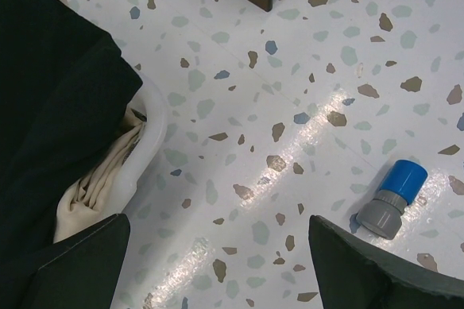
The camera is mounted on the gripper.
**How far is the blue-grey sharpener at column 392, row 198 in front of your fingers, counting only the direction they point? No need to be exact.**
7 cm.

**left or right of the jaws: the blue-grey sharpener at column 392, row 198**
Right.

